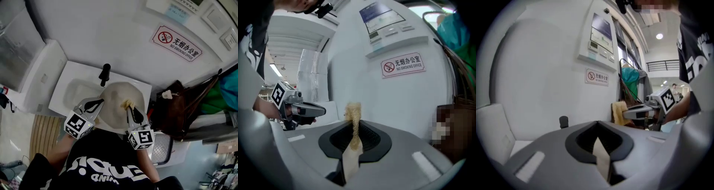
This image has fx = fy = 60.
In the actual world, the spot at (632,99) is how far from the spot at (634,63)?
236 cm
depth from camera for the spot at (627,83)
63 cm
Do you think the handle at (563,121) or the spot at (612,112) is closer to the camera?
the handle at (563,121)
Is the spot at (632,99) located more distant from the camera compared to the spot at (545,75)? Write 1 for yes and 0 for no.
1
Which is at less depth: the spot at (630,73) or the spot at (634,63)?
the spot at (630,73)
